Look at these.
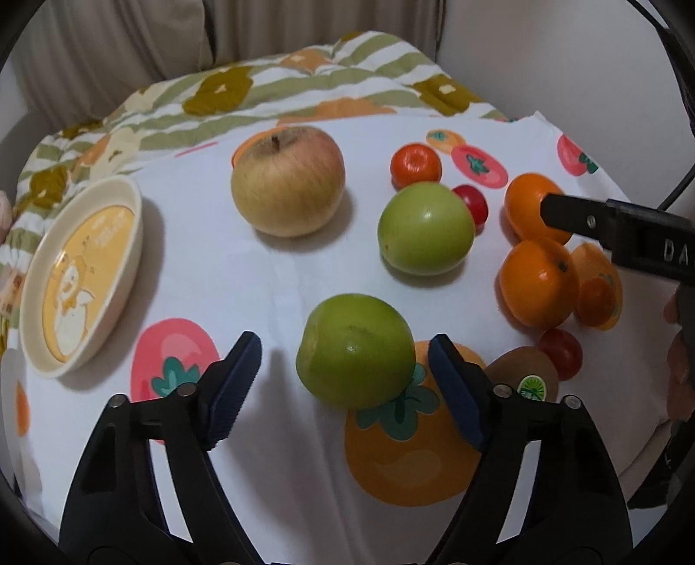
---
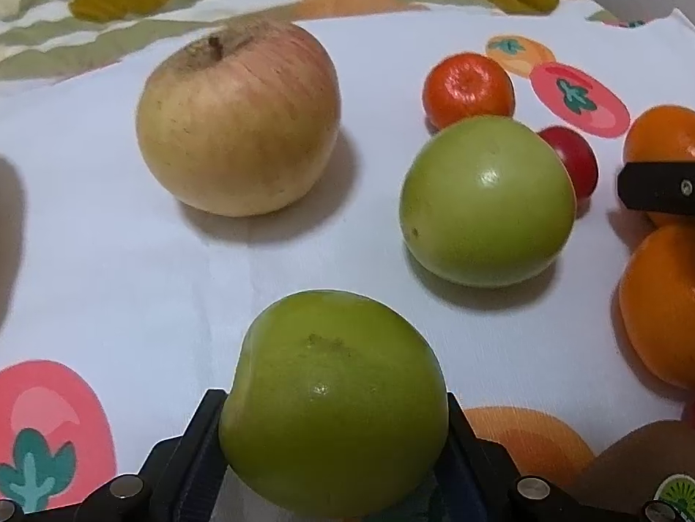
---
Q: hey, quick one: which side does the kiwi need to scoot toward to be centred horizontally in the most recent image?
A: Left
